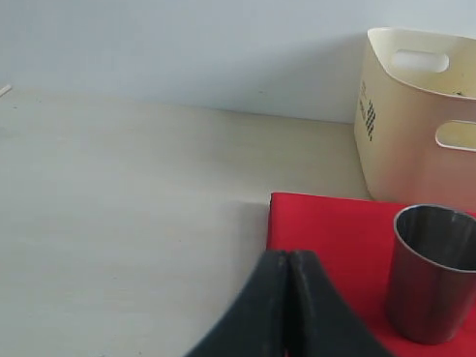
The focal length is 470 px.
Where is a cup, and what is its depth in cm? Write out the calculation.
Pixel: (441, 273)
Edge pixels: (438, 343), (452, 210)
Size in the image = sqrt((452 - 438)**2 + (343 - 210)**2) = 134 px
True size ~ 9.6 cm
Distance = focal length * true size / size in the image = 470 * 9.6 / 134 = 33.7 cm
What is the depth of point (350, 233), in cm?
44.2
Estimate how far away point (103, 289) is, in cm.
38.1
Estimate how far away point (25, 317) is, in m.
0.350
